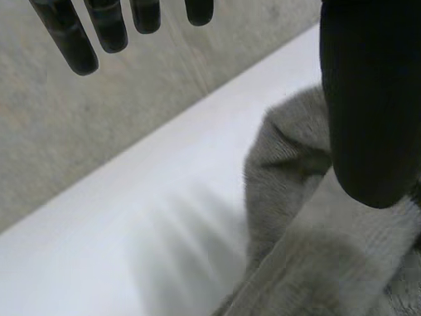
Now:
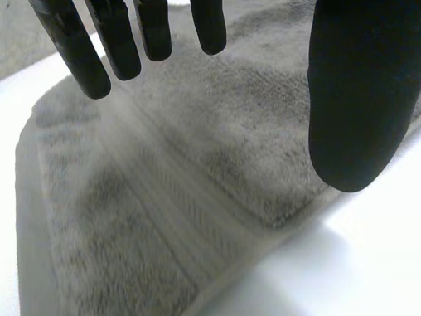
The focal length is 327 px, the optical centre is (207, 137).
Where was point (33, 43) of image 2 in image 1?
[109, 140]
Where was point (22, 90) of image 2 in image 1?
[102, 198]
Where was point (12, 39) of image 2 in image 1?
[90, 139]
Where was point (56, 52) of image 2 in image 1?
[131, 147]
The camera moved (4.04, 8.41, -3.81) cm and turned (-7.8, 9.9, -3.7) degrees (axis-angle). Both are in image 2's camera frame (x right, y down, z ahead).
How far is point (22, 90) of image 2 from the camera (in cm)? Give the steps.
Match in image 1: (102, 198)
Lens distortion: small
Without the rotation = (102, 198) rotated by (7.8, -9.9, 3.7) degrees = (35, 146)
Shift in y = 146 - 90 = 56 px
Pixels from centre = 146 - 137 = 9 px
Depth = (focal length × move down - pixels from centre × move ahead) / shift = (327 × 8.41 - 9 × (-3.81)) / 56 = (2750.07 - (-34.29)) / 56 = 2784.36 / 56 = 49.7 cm
